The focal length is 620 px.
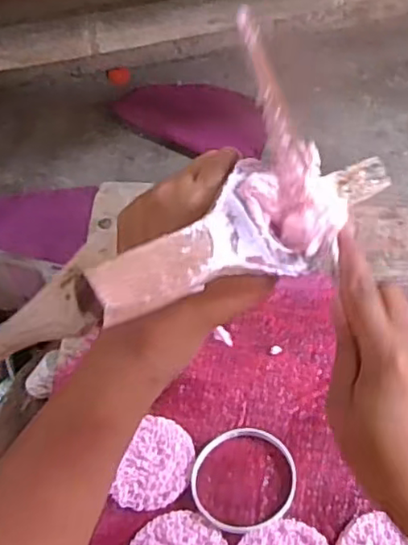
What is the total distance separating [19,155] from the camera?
137.8 centimetres

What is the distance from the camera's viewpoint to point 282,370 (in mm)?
589

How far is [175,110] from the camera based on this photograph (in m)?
1.35

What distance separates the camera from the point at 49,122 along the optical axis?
1390mm

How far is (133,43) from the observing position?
93.0 cm

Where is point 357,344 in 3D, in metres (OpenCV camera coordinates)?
(0.087, 0.041, 0.337)

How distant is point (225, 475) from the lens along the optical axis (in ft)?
1.76

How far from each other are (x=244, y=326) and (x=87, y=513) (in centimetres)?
27.8

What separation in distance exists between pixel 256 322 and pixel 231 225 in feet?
1.02

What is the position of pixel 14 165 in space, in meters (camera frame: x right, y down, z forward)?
(-0.393, -0.223, 1.369)

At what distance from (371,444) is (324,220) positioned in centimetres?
12.4

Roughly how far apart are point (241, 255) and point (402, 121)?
1.12 meters

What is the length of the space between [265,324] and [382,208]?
0.22 m

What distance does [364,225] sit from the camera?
27.69 inches

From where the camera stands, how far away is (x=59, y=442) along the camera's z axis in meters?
0.37

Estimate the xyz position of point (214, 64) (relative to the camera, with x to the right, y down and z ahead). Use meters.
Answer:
(0.031, -0.490, 1.475)

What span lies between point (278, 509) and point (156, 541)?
103 millimetres

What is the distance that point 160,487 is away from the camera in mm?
532
